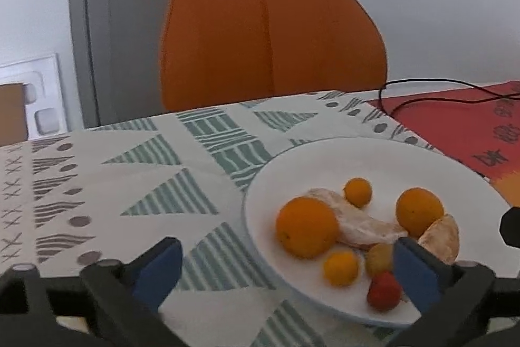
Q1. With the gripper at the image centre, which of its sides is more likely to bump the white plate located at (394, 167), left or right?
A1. right

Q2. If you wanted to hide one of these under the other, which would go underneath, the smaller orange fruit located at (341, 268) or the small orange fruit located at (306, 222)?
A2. the smaller orange fruit

